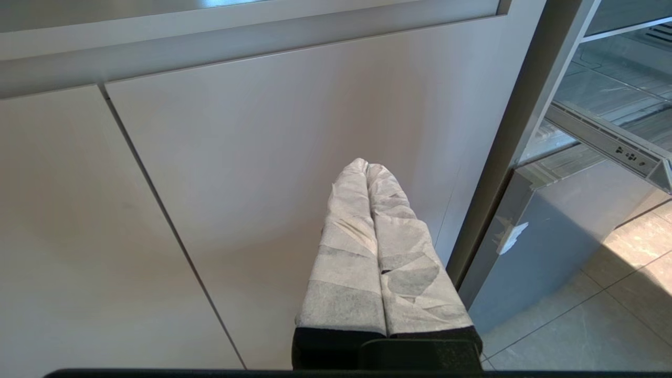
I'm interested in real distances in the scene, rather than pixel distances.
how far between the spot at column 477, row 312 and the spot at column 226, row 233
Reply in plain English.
Measured in 3D, the distance from the spot at column 477, row 312 to the spot at column 226, row 233 is 798 mm.
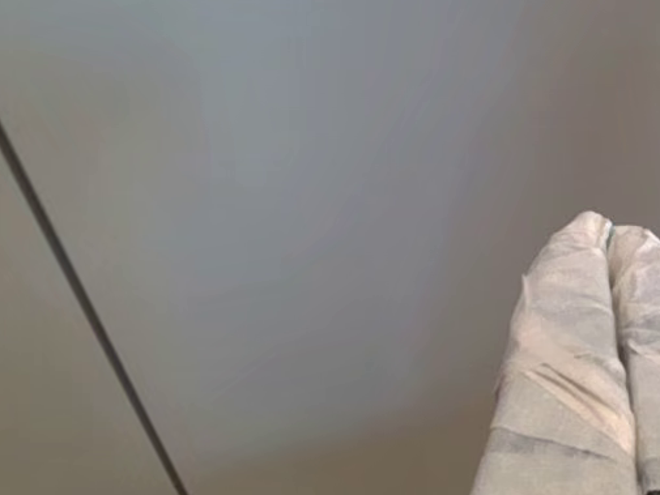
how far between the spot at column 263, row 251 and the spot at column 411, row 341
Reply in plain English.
Measured in 3D, the distance from the spot at column 263, row 251 to the spot at column 411, row 341 is 110 mm.
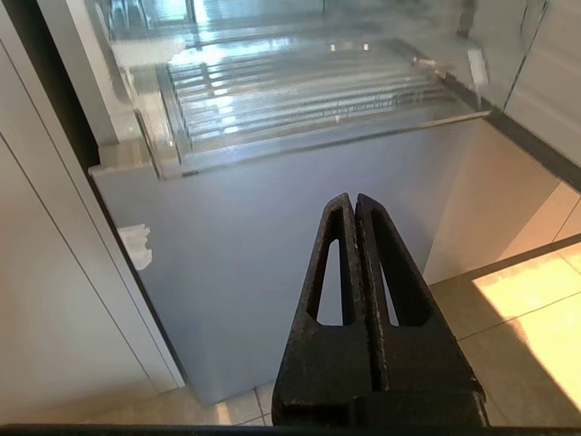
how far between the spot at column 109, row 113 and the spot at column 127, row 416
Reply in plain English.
Measured in 3D, the distance from the spot at column 109, row 113 to the spot at column 127, row 416 is 848 mm.
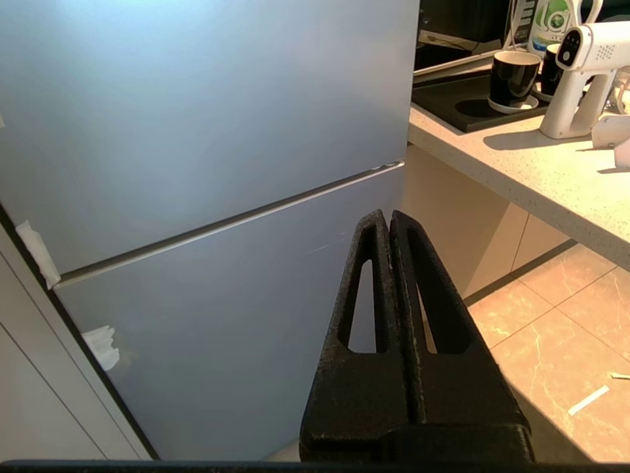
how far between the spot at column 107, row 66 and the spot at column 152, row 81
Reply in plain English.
Measured in 3D, the distance from the spot at column 107, row 66 to the spot at column 152, row 81 is 48 mm.
